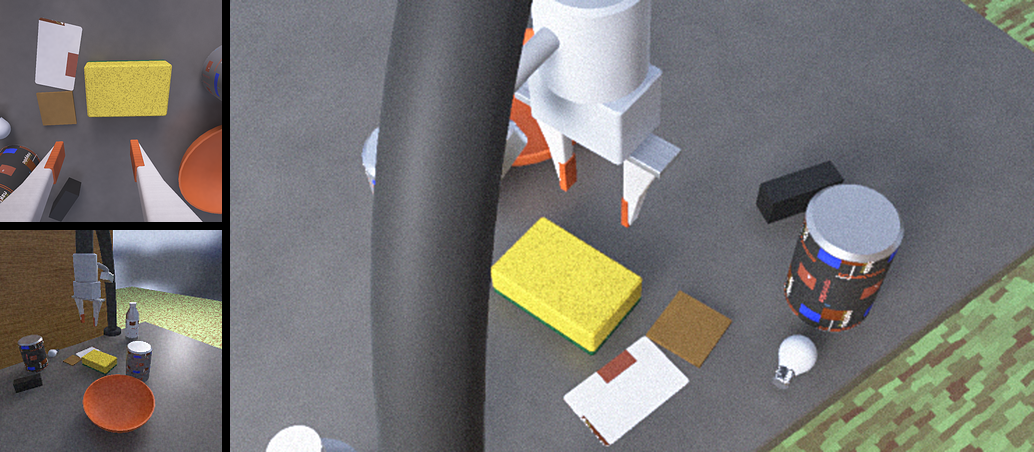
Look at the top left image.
* **the block at (65, 199) depth value (centimeters):** 32.9
* **viewer distance to the sponge at (127, 88) (centimeters):** 24.7
* **closer: the tile at (57, 108) or point (91, 79):** point (91, 79)
* **lens-to-card at (57, 53) distance (centimeters):** 26.1
